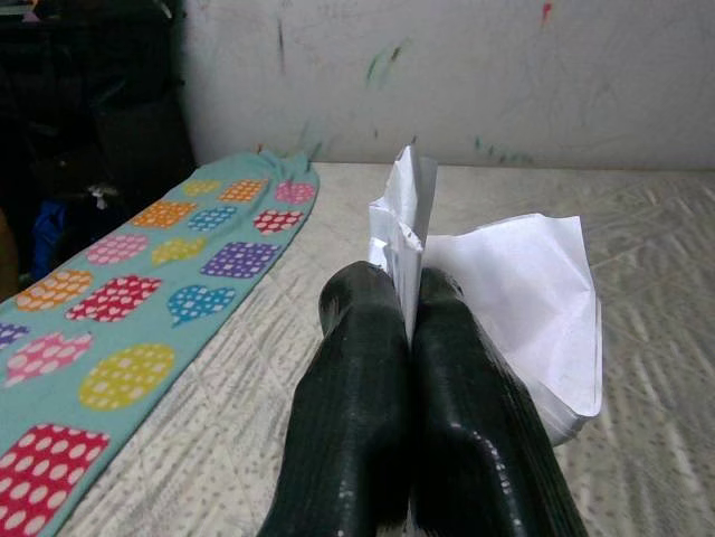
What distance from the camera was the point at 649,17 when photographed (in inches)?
43.24

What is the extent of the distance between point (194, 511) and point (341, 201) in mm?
835

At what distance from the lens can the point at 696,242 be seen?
908mm

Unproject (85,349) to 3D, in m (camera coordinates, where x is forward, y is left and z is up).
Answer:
(0.768, 0.457, -0.144)

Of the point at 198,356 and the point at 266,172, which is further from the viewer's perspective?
the point at 266,172

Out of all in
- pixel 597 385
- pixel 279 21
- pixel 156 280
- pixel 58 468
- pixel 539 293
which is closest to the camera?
pixel 597 385

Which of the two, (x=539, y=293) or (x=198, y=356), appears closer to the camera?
(x=539, y=293)

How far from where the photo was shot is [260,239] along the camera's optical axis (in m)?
1.048

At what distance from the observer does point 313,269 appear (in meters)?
0.931

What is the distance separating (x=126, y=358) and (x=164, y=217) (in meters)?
0.538

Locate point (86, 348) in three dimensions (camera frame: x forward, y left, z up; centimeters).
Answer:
(77.0, 45.7, -14.3)

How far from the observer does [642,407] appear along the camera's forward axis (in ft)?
1.901

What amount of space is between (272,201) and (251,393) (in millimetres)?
670

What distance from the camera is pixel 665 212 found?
101.9 centimetres

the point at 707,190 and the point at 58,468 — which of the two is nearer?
the point at 58,468

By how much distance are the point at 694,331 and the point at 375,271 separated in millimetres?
800

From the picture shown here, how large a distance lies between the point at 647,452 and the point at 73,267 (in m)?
1.099

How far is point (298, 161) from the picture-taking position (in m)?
1.436

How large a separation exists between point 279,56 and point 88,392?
3.659ft

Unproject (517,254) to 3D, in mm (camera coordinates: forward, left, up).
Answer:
(115, -41, 2)

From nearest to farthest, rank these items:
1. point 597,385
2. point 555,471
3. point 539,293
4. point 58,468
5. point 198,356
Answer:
point 555,471 < point 597,385 < point 539,293 < point 58,468 < point 198,356

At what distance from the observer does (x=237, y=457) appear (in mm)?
567

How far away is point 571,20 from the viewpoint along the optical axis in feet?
3.768
